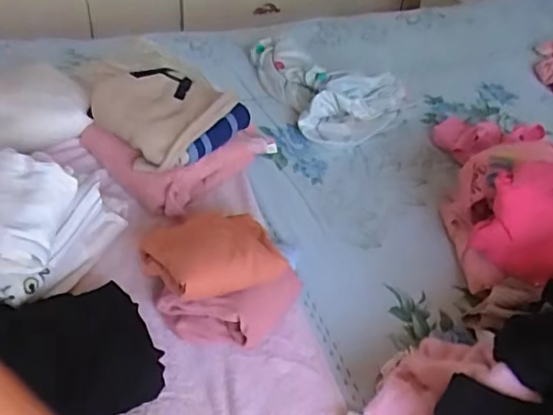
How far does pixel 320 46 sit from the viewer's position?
1.641 meters

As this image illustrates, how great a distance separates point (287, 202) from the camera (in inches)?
42.61

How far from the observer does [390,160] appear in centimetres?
117.0

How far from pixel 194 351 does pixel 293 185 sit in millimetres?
440

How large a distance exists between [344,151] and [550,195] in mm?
458

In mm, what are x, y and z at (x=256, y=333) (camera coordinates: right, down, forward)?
(-28, 172, 743)

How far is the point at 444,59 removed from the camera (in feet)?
5.437

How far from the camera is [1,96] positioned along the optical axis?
107.9 cm

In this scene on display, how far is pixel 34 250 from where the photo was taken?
0.747 metres

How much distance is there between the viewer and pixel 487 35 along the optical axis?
1650 millimetres

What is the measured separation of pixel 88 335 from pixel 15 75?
2.788 feet

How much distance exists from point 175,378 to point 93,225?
296mm

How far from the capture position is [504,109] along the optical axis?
141.3 cm

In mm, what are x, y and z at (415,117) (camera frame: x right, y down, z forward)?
(327, -211, 1310)

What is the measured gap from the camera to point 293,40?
59.20 inches

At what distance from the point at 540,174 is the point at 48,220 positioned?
0.733 m

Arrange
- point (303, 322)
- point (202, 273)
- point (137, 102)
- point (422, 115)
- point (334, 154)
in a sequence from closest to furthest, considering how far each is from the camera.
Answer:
1. point (202, 273)
2. point (303, 322)
3. point (137, 102)
4. point (334, 154)
5. point (422, 115)

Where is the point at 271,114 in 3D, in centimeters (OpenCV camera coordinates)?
(-1.4, -22.2, 131.1)

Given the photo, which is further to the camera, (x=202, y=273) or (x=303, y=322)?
(x=303, y=322)

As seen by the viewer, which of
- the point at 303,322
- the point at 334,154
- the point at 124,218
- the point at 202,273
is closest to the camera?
the point at 202,273

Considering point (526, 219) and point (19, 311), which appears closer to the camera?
point (19, 311)

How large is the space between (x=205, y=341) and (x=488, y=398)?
1.235 ft

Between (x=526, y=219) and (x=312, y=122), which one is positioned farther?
(x=312, y=122)
